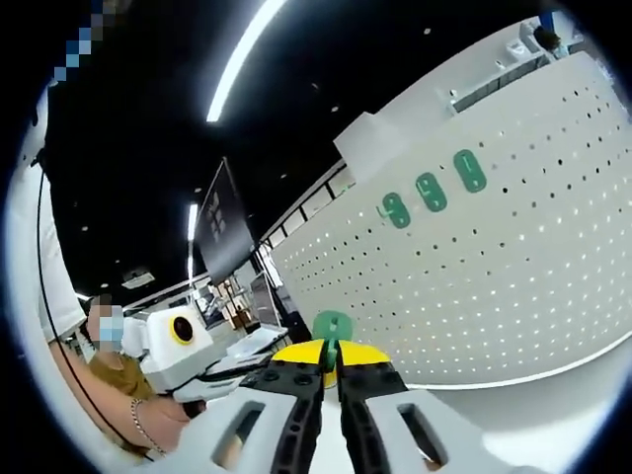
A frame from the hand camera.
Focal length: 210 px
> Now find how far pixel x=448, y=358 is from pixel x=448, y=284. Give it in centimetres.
13.1
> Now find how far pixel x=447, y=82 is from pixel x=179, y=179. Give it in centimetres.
362.3
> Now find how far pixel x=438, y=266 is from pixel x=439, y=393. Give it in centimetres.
24.2
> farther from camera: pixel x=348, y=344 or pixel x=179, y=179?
pixel x=179, y=179
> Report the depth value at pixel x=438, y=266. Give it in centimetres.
22.5
